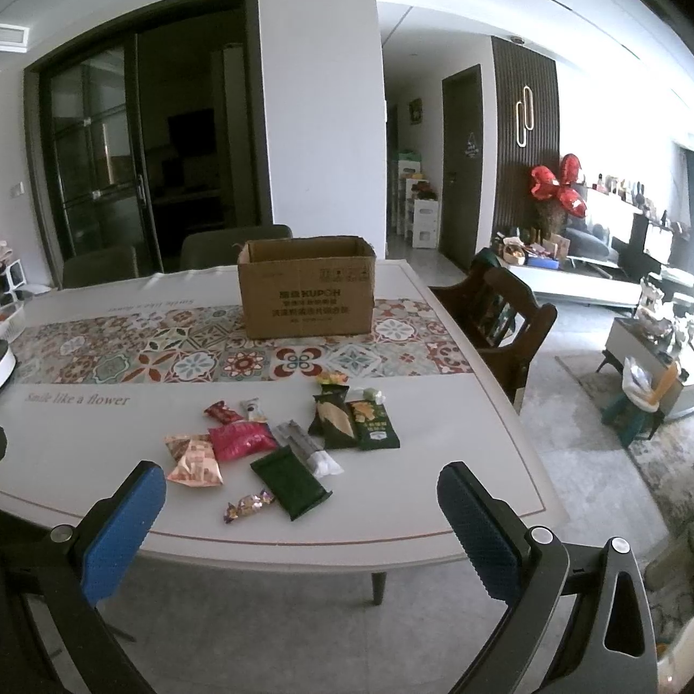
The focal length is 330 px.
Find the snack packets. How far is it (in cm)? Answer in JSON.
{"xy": [281, 452], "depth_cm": 37.6}
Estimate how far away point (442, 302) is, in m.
0.87
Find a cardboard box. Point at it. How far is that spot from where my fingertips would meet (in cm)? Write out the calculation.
Where the fingertips would meet: at (304, 456), depth ≈ 12.9 cm
Cardboard box: at (308, 287), depth ≈ 54.2 cm
Forward = object depth - fingertip depth = 54.2 - 12.9 = 41.3 cm
Right of the fingertips ≈ 1.0 cm
Down from the fingertips ≈ -16.4 cm
Total distance = √(forward² + right² + down²) = √(41.3² + 1.0² + (-16.4)²) = 44.4 cm
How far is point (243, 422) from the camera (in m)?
0.41
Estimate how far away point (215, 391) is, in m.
0.49
